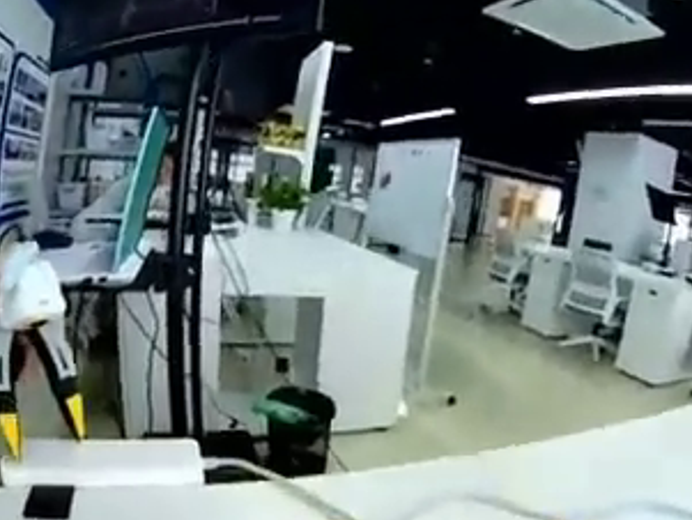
Question: The strip at (x=102, y=461): less than 0.81 meters from camera? Return a boolean.
Answer: true

Question: Pick the farther one: point (x=417, y=396) or point (x=651, y=364).
Answer: Point (x=651, y=364) is more distant.

Question: Which is further off, point (x=371, y=334) or point (x=591, y=205)?
Answer: It's point (x=591, y=205).

Question: depth of point (x=421, y=233)
In m, please.
Answer: Roughly 2.41 meters.

